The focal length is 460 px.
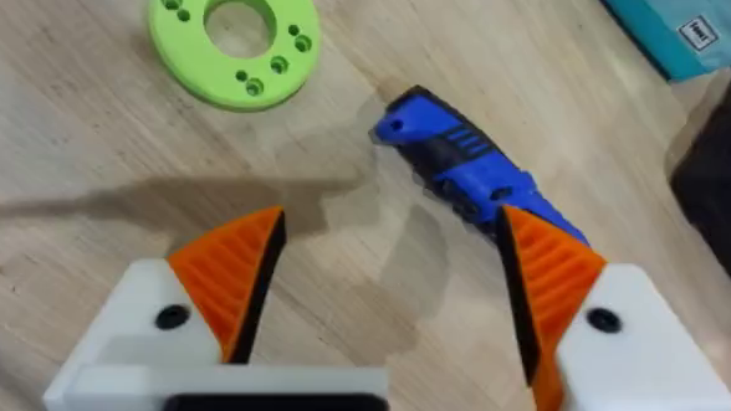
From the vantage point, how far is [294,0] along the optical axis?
25.1 cm

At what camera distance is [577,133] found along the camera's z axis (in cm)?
36.4

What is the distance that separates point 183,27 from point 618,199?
35.7cm

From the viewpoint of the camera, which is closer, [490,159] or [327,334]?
[490,159]

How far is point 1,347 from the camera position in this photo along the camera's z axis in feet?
0.74

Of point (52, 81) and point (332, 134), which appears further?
point (332, 134)

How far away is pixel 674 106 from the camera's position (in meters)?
0.41

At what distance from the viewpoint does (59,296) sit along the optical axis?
23.4cm

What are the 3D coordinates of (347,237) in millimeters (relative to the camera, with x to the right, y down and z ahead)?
(-11, 21, 292)

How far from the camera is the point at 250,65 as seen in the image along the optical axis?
0.24 metres

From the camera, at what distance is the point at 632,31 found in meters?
0.38

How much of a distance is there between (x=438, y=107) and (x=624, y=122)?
23.1 cm

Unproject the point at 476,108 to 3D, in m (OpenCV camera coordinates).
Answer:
(0.081, -0.071, 0.326)

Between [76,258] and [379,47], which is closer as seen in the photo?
[76,258]

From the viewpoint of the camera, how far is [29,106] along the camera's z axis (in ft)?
0.74

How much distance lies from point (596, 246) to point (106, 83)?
0.37 m

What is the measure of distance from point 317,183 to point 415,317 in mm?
116

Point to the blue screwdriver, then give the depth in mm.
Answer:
[473,175], 240 mm
